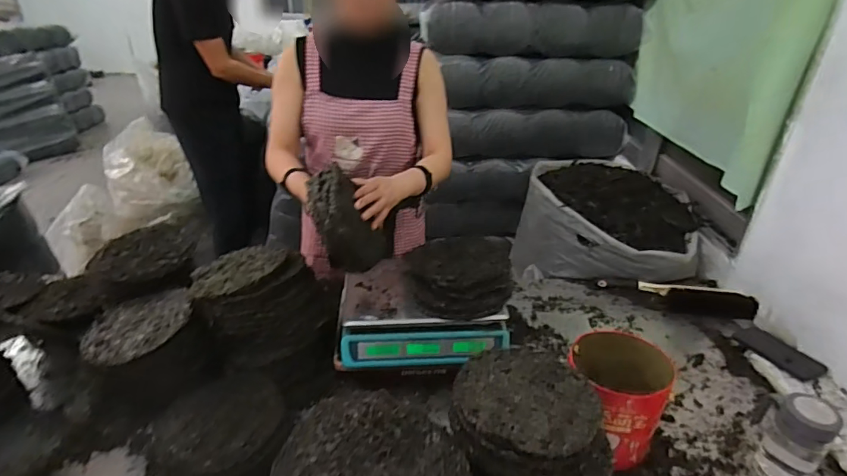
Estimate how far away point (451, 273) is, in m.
0.95
